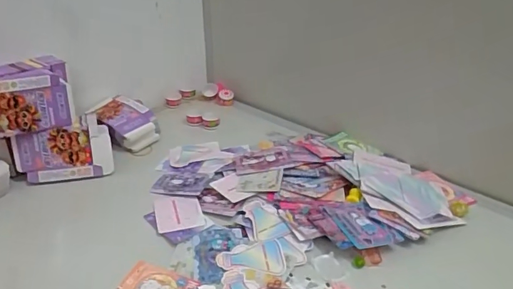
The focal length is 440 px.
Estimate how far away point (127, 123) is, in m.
0.80
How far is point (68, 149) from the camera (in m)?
0.70
